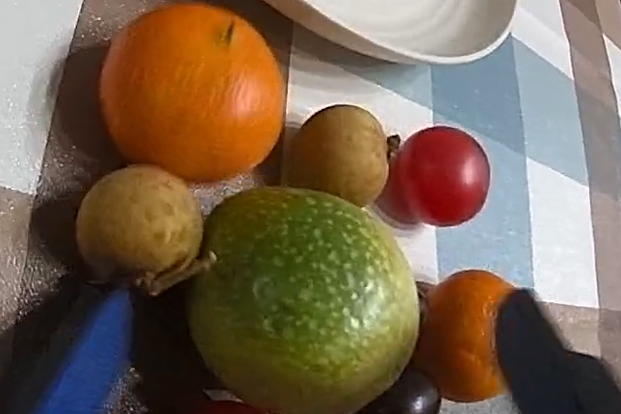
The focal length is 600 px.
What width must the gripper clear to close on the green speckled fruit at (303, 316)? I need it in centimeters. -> 4.5 cm
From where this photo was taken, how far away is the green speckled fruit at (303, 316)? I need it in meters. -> 0.104 m
